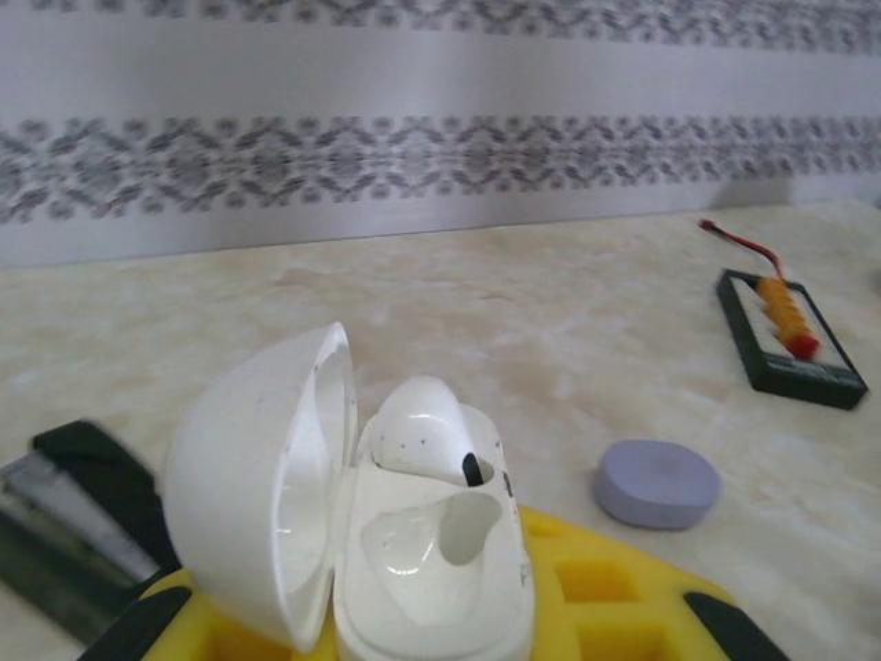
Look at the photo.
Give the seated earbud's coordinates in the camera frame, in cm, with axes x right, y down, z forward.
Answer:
(-0.1, 1.3, 7.2)
